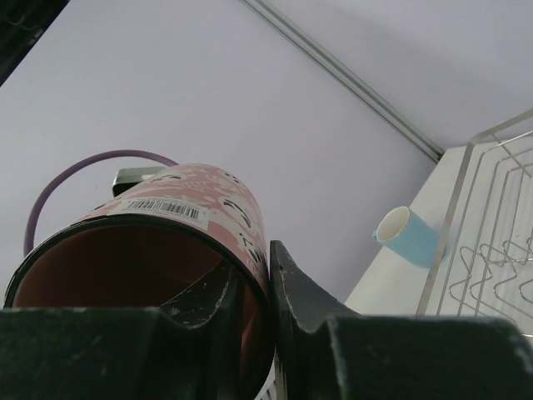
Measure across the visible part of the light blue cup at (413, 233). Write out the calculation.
Real span: about 7.7 cm
Edges: (398, 254), (423, 220)
Apparent span = sqrt((423 - 398)^2 + (254 - 220)^2) = 42 px
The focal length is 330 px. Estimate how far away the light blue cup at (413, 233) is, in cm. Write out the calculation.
Depth = focal length * real span / apparent span = 330 * 7.7 / 42 = 60.5 cm
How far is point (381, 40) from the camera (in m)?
0.65
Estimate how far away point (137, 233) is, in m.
0.16
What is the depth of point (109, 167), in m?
0.75
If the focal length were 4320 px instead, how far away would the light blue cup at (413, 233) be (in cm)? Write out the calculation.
Depth = focal length * real span / apparent span = 4320 * 7.7 / 42 = 792.0 cm
